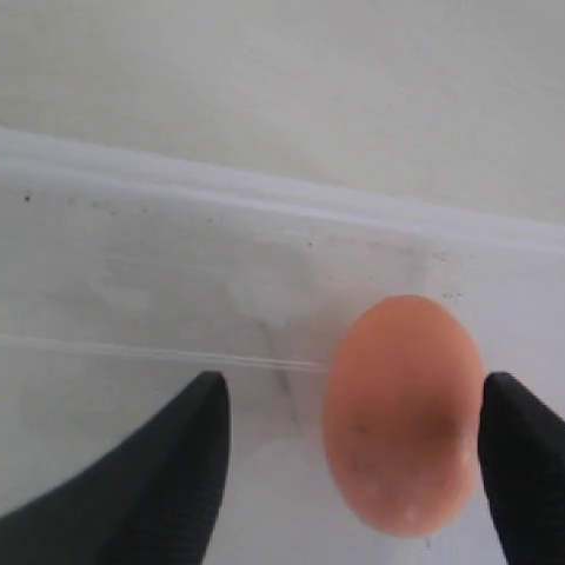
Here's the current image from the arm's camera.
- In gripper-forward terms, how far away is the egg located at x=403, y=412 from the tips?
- ~0.3 in.
